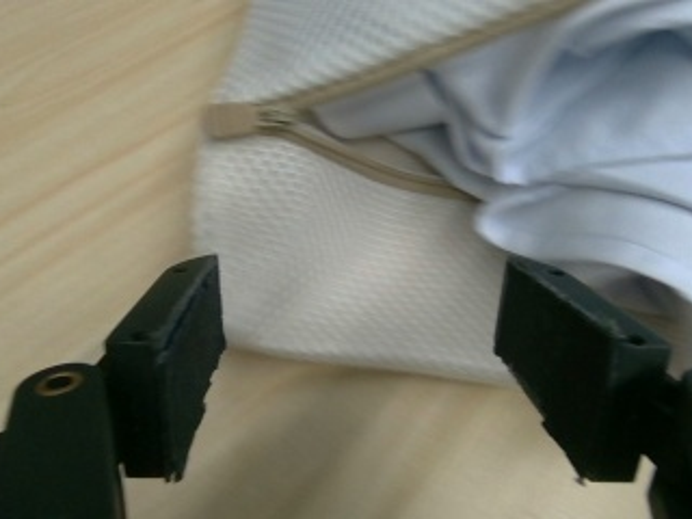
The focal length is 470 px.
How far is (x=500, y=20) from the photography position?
13.0 cm

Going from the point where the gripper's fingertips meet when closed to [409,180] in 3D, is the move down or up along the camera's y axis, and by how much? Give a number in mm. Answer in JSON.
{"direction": "up", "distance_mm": 36}

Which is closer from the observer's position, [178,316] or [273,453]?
[178,316]

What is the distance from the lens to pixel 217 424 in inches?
5.19

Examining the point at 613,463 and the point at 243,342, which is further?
the point at 243,342

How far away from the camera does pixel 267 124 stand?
0.529ft

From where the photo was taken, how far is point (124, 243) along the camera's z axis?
15.4 cm

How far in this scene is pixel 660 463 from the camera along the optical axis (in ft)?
0.21

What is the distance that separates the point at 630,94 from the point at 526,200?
3.9cm

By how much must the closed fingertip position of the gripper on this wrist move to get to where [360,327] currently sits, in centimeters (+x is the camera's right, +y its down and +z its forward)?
(0.1, 1.4, 3.7)

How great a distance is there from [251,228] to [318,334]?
0.140ft

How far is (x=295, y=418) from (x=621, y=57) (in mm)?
138

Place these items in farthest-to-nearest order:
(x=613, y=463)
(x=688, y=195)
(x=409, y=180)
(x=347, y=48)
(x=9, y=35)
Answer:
(x=9, y=35)
(x=409, y=180)
(x=347, y=48)
(x=688, y=195)
(x=613, y=463)

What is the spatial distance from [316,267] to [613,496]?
0.355 ft

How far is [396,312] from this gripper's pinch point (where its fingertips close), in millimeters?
44

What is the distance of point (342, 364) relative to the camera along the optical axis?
14.5cm

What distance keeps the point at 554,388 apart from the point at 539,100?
92 millimetres

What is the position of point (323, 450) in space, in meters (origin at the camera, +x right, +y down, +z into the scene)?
(-0.007, 0.054, 0.132)

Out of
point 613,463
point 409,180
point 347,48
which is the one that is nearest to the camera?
point 613,463

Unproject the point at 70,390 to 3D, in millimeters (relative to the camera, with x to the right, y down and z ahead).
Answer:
(-36, 17, 59)

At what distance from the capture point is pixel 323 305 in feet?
0.50

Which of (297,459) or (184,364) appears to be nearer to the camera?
(184,364)

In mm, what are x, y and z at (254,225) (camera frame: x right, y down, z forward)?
(-31, -11, 158)

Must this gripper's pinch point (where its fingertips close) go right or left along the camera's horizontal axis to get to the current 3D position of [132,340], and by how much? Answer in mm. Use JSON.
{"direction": "left", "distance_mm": 33}

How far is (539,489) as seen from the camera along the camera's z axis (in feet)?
0.44

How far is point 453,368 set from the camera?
0.15 m

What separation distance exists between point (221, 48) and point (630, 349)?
195 millimetres
